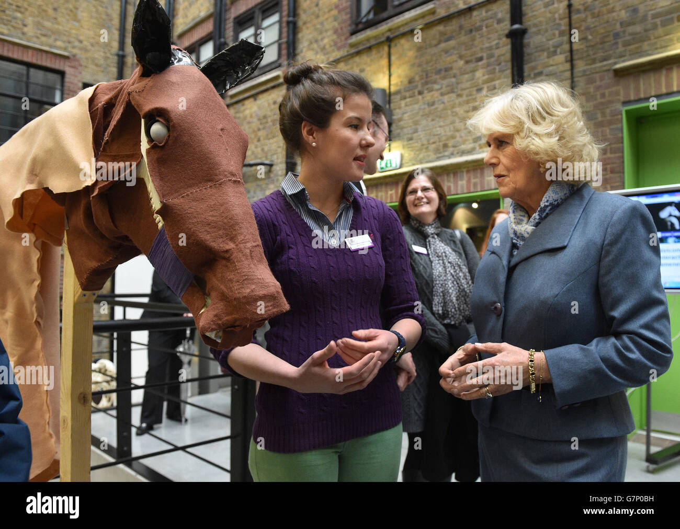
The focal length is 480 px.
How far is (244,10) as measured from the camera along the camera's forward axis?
857 centimetres

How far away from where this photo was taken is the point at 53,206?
42.3 inches

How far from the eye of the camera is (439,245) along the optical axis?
2.67 metres

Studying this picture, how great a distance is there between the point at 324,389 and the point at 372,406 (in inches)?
10.7

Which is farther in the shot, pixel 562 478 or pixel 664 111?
pixel 664 111

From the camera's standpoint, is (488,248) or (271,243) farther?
(488,248)

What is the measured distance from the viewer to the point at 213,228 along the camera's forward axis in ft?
2.43

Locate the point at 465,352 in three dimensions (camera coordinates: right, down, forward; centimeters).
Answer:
(36, 25, 136)

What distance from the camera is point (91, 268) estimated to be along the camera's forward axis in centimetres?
101

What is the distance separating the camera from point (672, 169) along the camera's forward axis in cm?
450

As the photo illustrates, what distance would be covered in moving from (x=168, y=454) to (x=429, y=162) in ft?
14.5

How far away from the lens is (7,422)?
772 mm

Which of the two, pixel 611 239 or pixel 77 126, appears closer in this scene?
pixel 77 126

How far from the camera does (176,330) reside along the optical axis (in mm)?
5426

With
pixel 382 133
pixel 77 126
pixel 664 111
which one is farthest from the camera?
pixel 664 111

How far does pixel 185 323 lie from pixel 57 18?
149 centimetres

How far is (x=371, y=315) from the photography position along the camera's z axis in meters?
1.37

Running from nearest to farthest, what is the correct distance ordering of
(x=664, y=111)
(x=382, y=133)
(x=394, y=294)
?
1. (x=394, y=294)
2. (x=382, y=133)
3. (x=664, y=111)

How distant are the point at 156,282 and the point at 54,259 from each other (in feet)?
12.9

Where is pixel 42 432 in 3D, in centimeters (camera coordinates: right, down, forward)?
(-71, 40, 113)

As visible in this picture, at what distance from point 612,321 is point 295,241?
0.87 meters

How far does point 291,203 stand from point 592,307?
0.87 meters

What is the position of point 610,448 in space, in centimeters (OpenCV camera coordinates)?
(72, 49, 127)
